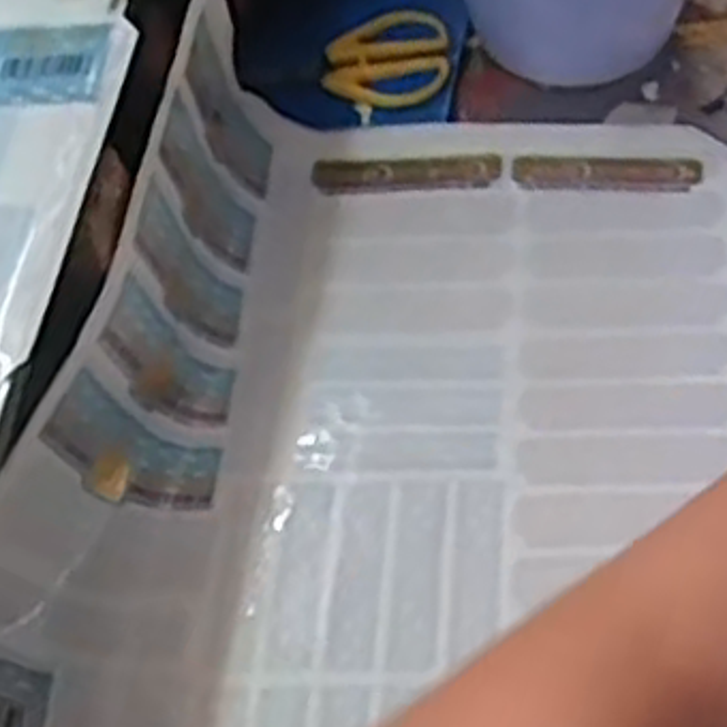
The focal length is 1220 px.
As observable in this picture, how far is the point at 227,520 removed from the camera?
524mm

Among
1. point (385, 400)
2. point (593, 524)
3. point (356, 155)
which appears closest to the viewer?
point (593, 524)

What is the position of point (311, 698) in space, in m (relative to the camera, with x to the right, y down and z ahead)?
(-0.020, 0.127, 0.464)

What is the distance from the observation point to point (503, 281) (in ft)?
1.877

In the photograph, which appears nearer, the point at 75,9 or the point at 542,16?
the point at 75,9

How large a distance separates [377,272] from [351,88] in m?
0.116

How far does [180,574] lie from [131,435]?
0.064 metres

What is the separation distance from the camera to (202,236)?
573mm

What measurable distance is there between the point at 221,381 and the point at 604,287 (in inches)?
7.06

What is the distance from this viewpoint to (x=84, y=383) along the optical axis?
0.492 m

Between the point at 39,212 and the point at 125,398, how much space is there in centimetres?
9.1

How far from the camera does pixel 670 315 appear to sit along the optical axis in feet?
1.783

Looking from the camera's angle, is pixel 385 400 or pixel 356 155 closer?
pixel 385 400

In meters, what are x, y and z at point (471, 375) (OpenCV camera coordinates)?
(0.048, 0.005, 0.545)

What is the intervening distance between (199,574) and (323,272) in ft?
0.548

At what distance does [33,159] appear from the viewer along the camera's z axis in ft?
1.556

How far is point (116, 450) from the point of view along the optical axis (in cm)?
52.7

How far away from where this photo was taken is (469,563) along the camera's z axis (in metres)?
0.490

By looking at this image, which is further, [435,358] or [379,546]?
[435,358]

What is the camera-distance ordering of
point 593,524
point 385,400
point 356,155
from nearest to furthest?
point 593,524, point 385,400, point 356,155

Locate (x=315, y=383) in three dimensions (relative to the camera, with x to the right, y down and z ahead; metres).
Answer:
(-0.021, 0.010, 0.561)

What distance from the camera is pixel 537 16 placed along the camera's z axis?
59.5 centimetres

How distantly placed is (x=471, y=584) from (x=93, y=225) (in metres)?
0.198
